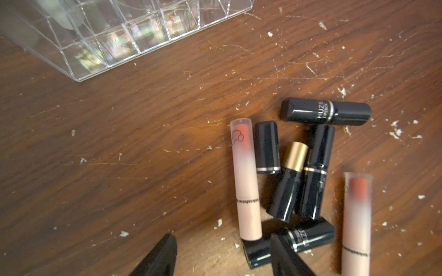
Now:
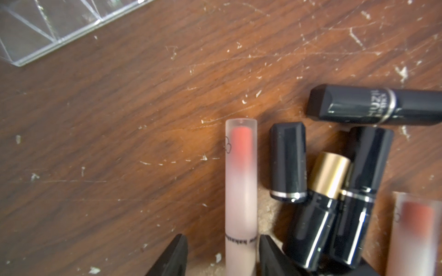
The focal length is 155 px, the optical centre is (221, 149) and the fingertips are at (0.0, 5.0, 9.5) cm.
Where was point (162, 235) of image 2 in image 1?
[178, 205]
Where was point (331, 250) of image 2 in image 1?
[300, 210]
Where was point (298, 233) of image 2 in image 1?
[277, 196]
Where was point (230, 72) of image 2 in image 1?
[228, 89]
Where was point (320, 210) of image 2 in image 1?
[291, 180]
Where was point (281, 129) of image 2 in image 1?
[261, 126]
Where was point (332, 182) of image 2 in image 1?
[298, 161]
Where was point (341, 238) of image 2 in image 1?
[307, 201]
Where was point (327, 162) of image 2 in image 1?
[294, 148]
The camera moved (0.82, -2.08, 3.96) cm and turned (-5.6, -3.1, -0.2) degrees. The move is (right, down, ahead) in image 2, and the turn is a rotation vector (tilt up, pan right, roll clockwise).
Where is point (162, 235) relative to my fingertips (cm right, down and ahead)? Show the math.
Same point in image 1: (178, 205)
Lens distortion: small
Without the rotation = (178, 205) rotated by (5.6, 3.1, 0.2) degrees = (188, 188)
Parallax in y = 188 − 235 = -47 px
Pixels from centre = 188 − 149 = 39 px
Depth = (focal length × move down − pixels from centre × move ahead) ÷ parallax = (155 × (-2.08) − 39 × 3.96) ÷ (-47) = (-322.4 − 154.44) ÷ (-47) = -476.84 ÷ (-47) = 10.1 cm
Right of the camera ≈ -3.8 cm
Down from the camera ≈ 5.2 cm
Offset = (right, down, depth) − fingertips = (-3.8, 5.2, 10.1) − (0.0, 5.0, 9.5) = (-3.8, 0.2, 0.6) cm
Would closing now pinch that exact spot? maybe
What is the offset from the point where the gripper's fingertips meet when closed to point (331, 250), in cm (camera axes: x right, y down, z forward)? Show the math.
Same point in image 1: (300, 210)
Lens distortion: small
Without the rotation = (300, 210) rotated by (5.6, 3.1, 0.2) degrees = (308, 195)
Parallax in y = 195 − 250 = -55 px
Pixels from centre = 195 − 149 = 46 px
Depth = (focal length × move down − pixels from centre × move ahead) ÷ parallax = (155 × (-2.08) − 46 × 3.96) ÷ (-55) = (-322.4 − 182.16) ÷ (-55) = -504.56 ÷ (-55) = 9.2 cm
Right of the camera ≈ 6.5 cm
Down from the camera ≈ 5.5 cm
Offset = (right, down, depth) − fingertips = (6.5, 5.5, 9.2) − (0.0, 5.0, 9.5) = (6.5, 0.5, -0.3) cm
Would closing now pinch that exact spot? no
